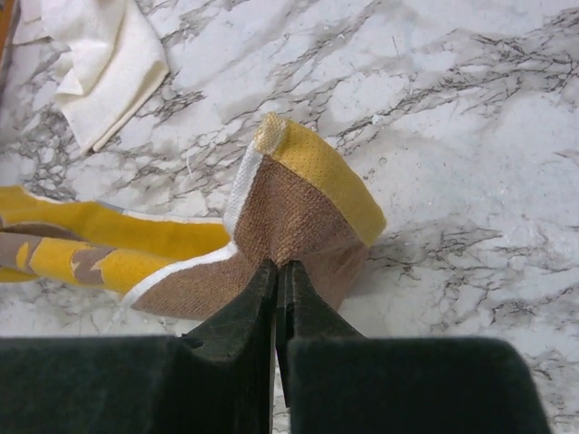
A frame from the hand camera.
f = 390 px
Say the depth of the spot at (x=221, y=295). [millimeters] 185
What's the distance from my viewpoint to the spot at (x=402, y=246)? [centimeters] 28.8
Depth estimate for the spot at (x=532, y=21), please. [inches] 10.9
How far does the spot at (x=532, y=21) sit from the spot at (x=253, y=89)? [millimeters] 237
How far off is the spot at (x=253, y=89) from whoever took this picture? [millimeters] 383
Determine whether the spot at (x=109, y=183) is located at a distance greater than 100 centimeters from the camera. no
